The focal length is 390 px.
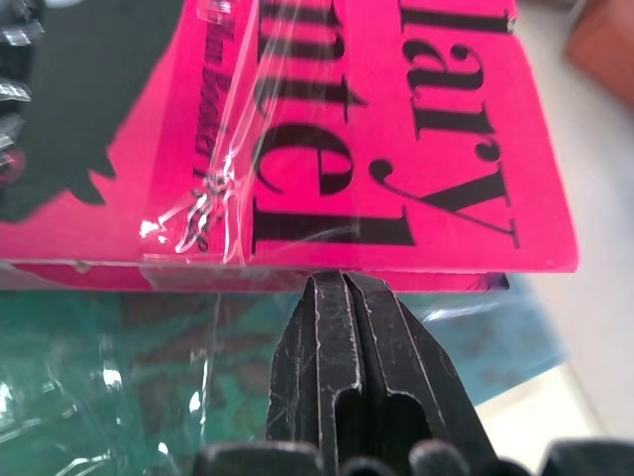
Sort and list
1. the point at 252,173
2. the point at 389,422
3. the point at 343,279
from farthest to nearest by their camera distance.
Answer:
the point at 252,173 > the point at 343,279 > the point at 389,422

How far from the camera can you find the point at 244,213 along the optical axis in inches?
4.07

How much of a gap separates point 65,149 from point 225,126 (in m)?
0.042

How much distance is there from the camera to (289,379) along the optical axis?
0.062m

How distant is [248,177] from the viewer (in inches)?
4.20

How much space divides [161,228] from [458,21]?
0.122 m

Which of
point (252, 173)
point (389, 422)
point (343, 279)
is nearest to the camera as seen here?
point (389, 422)

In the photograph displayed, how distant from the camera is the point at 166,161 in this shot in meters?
0.104

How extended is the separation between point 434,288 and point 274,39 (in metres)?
0.093

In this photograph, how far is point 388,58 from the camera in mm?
126

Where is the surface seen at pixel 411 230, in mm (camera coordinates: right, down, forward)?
(28, -2, 111)

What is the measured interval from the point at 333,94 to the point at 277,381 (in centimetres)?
8.8

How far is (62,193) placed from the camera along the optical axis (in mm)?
98

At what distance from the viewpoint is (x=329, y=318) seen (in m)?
0.069

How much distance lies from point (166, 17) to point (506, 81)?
0.113 m

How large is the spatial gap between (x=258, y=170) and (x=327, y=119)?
2.7 centimetres

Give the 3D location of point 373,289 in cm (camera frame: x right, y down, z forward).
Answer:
(1.3, 1.0, 7.9)

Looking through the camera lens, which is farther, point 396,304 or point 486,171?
point 486,171

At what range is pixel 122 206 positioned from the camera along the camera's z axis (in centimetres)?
9.9

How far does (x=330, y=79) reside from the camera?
12.0 centimetres

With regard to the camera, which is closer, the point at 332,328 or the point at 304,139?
the point at 332,328

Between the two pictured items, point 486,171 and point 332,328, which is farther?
point 486,171

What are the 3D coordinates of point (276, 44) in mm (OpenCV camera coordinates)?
(-11, -60, 120)
